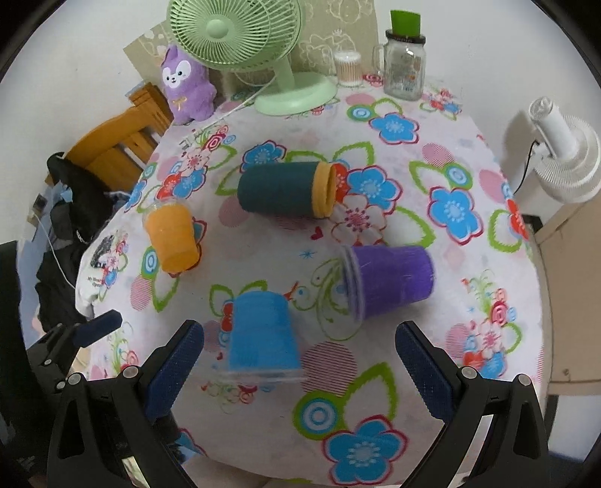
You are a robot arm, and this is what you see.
Next, the distance between point (143,140) and the purple plush toy at (188,86). Give it in cm. Reply in plain English. The distance of point (143,140) from the purple plush toy at (188,86) is about 32.7 centimeters.
At which pixel can you see the wooden chair, and how far away, in cm? (120,139), 52.8 centimeters
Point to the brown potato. The camera can't see the brown potato from here.
Looking at this photo, would you say point (369,409) is nearer to the camera than the orange cup? yes
is the camera less than 30 centimeters away from the purple cup yes
